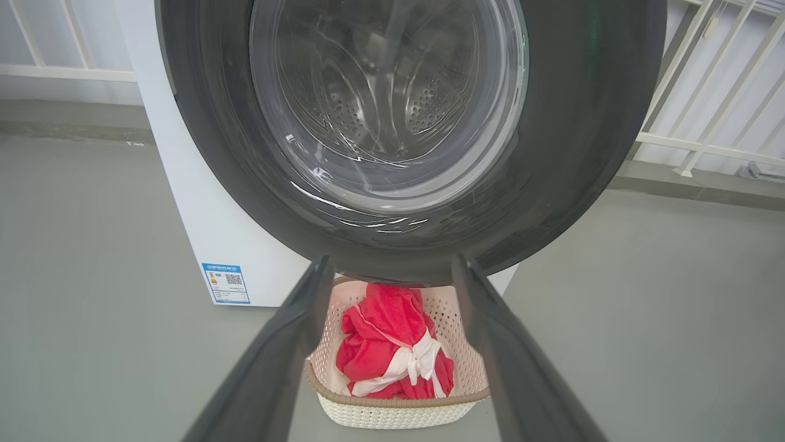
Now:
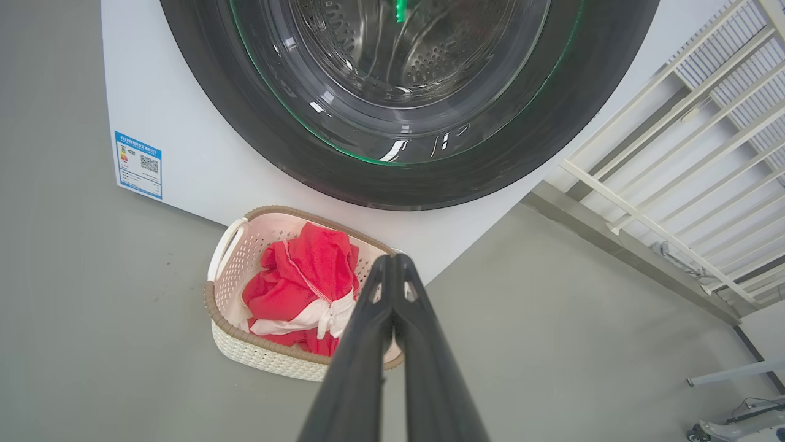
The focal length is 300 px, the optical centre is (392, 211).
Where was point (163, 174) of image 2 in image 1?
[245, 283]
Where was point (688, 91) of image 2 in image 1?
[696, 6]
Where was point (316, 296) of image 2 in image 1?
[397, 345]
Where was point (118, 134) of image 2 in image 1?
[204, 264]
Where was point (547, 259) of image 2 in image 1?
[622, 231]
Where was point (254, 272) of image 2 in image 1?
[339, 341]
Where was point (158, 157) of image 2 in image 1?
[238, 271]
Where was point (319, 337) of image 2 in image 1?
[413, 384]
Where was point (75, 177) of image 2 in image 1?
[181, 308]
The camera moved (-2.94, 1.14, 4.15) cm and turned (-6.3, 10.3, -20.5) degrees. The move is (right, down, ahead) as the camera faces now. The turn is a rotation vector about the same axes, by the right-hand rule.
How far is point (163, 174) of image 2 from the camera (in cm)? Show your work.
In image 1: (245, 283)
Lens distortion: small
Corrected for the turn = (245, 283) rotated by (6.3, -10.3, 20.5) degrees = (162, 184)
Disparity in y = 184 − 174 = 10 px
Pixels from centre = 184 − 211 = -27 px
Depth = (focal length × move down − pixels from centre × move ahead) / disparity = (300 × 1.14 − (-27) × 4.15) / 10 = (342 − (-112.05)) / 10 = 454.05 / 10 = 45.4 cm
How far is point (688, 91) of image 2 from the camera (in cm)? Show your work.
In image 1: (696, 6)
Lens distortion: too large to triangulate
Estimated depth ≈ 120.6 cm
